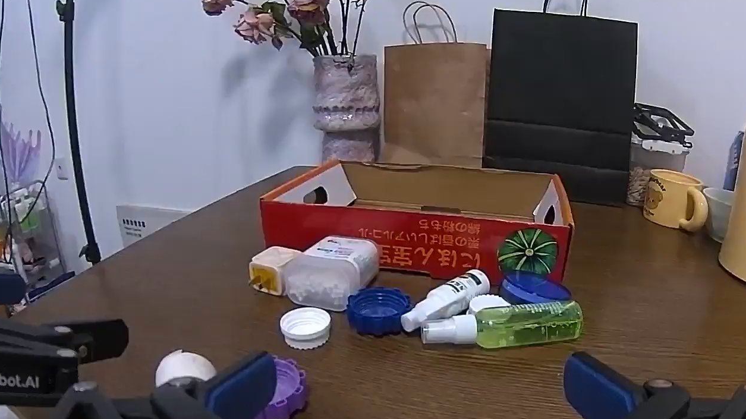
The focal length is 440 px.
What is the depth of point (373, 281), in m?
0.45
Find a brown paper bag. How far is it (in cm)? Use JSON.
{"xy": [435, 83], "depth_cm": 79.9}
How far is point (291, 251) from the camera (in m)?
0.43
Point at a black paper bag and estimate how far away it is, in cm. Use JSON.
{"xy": [560, 91], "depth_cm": 69.5}
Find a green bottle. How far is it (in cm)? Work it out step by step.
Position in the image: (550, 321)
Opposite edges: (499, 307), (504, 347)
Size in the image = √((504 - 499)² + (347 - 307)²) = 40 px
Actual size ≈ 3.2 cm
Depth = focal length · actual size / size in the image = 440 · 3.2 / 40 = 35.2 cm
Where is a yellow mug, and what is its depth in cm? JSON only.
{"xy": [669, 193], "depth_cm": 62.5}
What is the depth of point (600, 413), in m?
0.10
